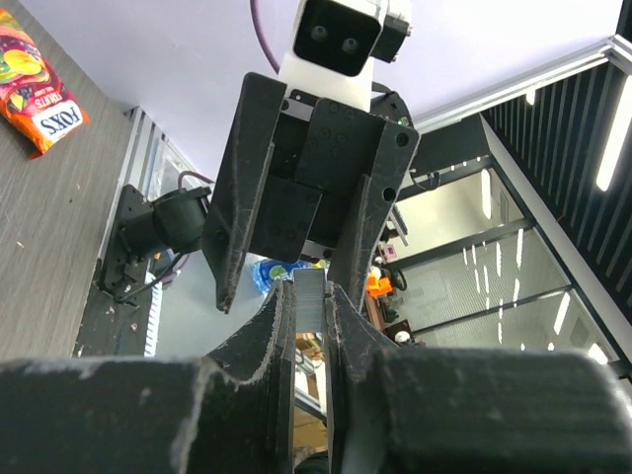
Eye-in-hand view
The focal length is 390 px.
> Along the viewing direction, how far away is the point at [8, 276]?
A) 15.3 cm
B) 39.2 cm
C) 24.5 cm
B)
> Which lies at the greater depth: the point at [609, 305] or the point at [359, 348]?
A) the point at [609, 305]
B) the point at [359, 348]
A)
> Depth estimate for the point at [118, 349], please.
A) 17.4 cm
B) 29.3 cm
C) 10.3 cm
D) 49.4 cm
D)
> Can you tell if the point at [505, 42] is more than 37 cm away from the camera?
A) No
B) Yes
B)
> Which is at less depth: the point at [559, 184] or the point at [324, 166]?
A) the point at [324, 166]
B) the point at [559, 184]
A)
